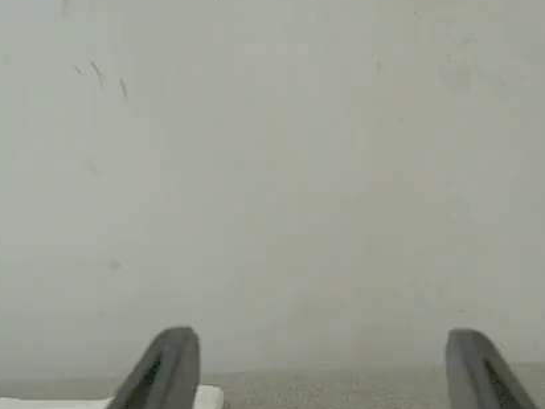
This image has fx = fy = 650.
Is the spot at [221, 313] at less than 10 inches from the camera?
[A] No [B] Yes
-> [A]
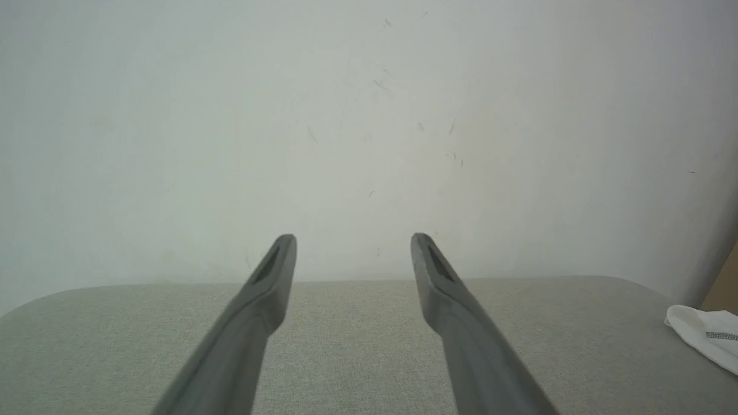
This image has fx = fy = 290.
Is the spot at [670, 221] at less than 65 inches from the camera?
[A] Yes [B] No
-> [A]
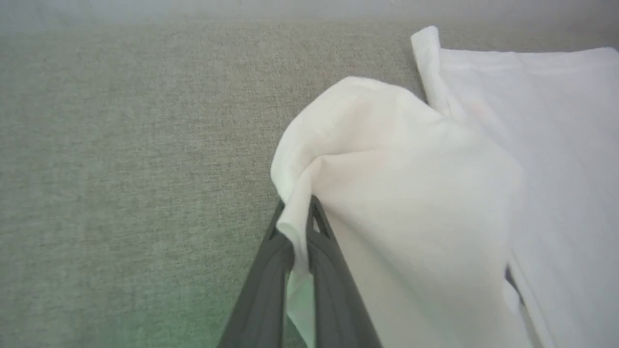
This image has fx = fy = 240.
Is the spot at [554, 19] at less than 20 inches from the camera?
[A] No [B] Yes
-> [B]
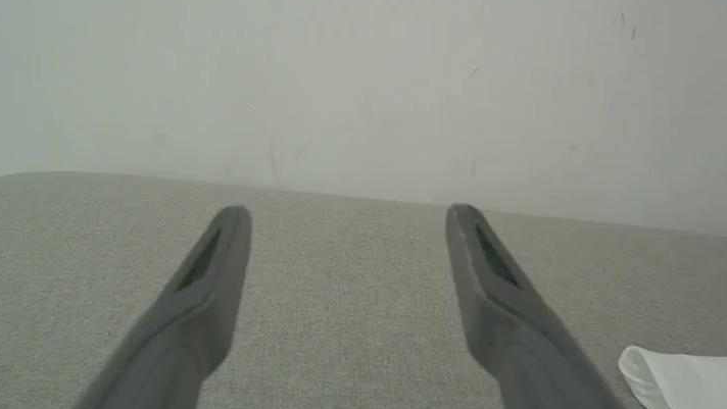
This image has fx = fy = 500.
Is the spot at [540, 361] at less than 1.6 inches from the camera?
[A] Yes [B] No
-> [B]
